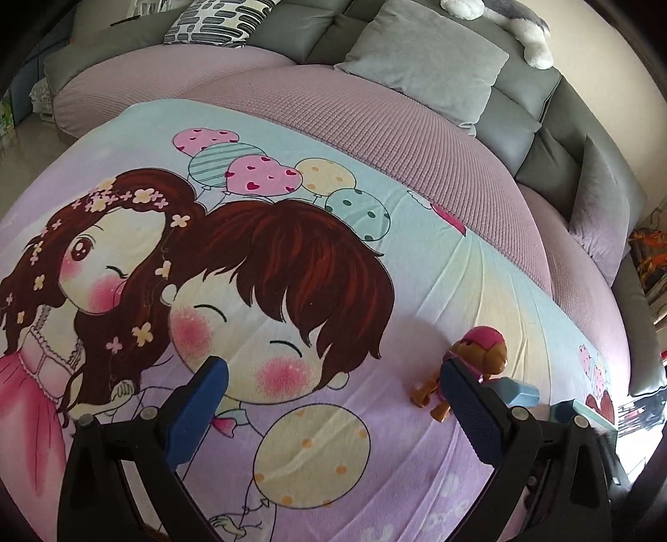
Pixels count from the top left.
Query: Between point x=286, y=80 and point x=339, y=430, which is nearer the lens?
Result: point x=339, y=430
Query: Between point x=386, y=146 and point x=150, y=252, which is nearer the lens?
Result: point x=150, y=252
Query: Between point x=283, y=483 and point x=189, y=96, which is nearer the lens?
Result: point x=283, y=483
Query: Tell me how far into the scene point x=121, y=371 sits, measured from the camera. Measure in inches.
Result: 3.9 in
